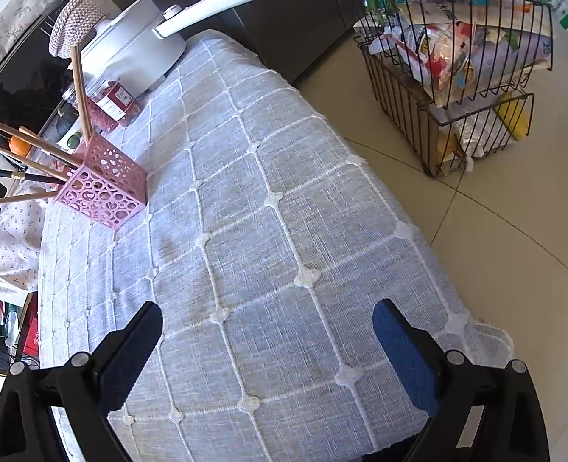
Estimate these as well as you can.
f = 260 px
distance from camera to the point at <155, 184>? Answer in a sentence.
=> The depth of the point at <155, 184> is 297 millimeters.
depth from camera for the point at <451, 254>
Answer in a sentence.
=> The depth of the point at <451, 254> is 439 millimeters.
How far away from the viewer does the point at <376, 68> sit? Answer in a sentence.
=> The depth of the point at <376, 68> is 428 millimeters.
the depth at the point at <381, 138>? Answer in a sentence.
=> The camera is separated from the point at <381, 138> by 575 millimeters.
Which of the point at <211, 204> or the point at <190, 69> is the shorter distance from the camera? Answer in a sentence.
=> In this photo, of the point at <211, 204> and the point at <190, 69>, the one closer to the camera is the point at <211, 204>.
